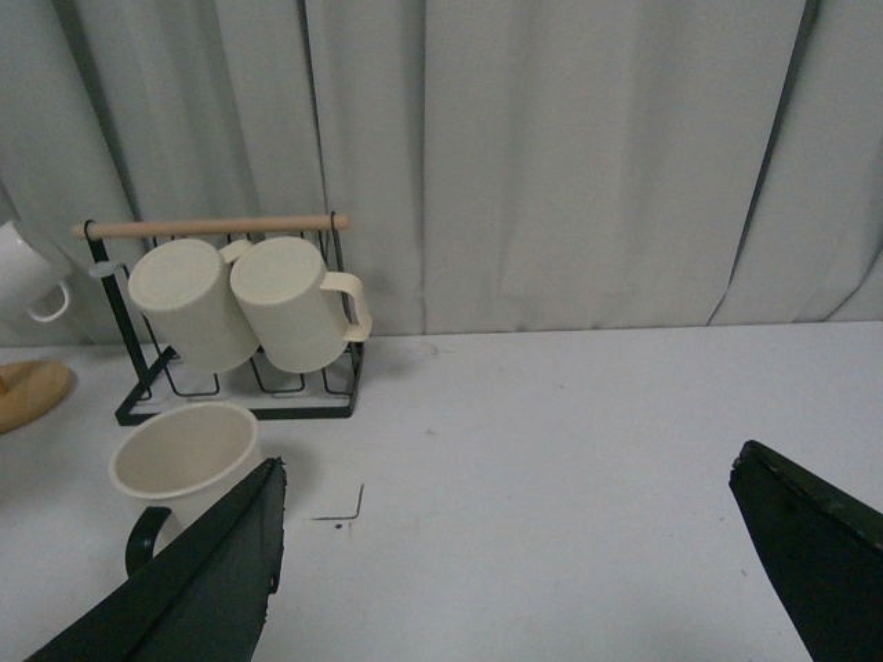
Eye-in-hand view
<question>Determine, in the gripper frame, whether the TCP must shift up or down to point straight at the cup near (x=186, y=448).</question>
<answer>Move the gripper down.</answer>
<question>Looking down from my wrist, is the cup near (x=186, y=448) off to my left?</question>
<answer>Yes</answer>
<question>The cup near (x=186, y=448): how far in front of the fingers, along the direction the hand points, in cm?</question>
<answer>About 23.3 cm, forward only.</answer>
